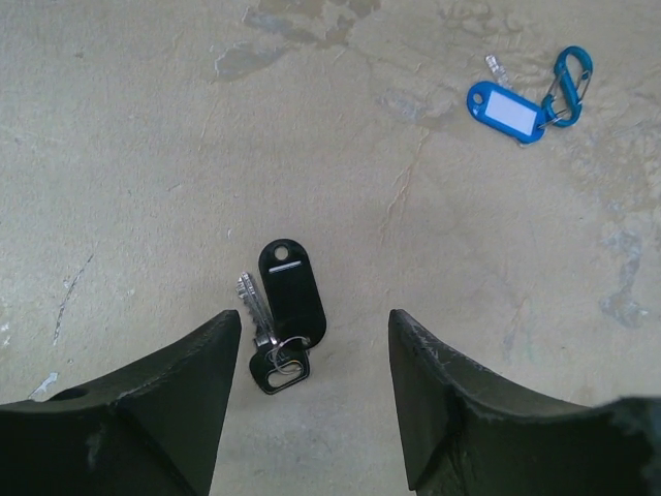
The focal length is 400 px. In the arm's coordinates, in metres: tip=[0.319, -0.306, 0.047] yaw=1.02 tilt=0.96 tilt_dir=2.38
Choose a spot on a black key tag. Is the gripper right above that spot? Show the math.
Black key tag: pixel (285, 269)
Where the gripper would land: (298, 315)
Error right in the picture ≈ -0.005 m
Error up in the picture ≈ 0.020 m
Picture right, in the arm's axes = (cos(yaw), sin(yaw)) = (cos(1.02), sin(1.02)) = (0.523, 0.852)
Picture up, in the arm's axes = (-sin(yaw), cos(yaw)) = (-0.852, 0.523)
Move = error right · picture right + error up · picture up = -0.005 · (0.523, 0.852) + 0.020 · (-0.852, 0.523) = (-0.020, 0.006) m
Goal = tip + move = (0.319, -0.306) + (-0.020, 0.006) = (0.299, -0.300) m
Distance to move = √((-0.020)² + 0.006²) = 0.021 m
Lined up (within 0.02 m)? 0.021 ≥ 0.02, so no
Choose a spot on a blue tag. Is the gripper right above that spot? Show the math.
Blue tag: pixel (494, 105)
Where the gripper would land: (298, 315)
Error right in the picture ≈ 0.103 m
Error up in the picture ≈ 0.107 m
Picture right, in the arm's axes = (cos(yaw), sin(yaw)) = (cos(1.02), sin(1.02)) = (0.523, 0.852)
Picture up, in the arm's axes = (-sin(yaw), cos(yaw)) = (-0.852, 0.523)
Move = error right · picture right + error up · picture up = 0.103 · (0.523, 0.852) + 0.107 · (-0.852, 0.523) = (-0.037, 0.144) m
Goal = tip + move = (0.319, -0.306) + (-0.037, 0.144) = (0.282, -0.162) m
Distance to move = √((-0.037)² + 0.144²) = 0.149 m
Lined up (within 0.02 m)? 0.149 ≥ 0.02, so no
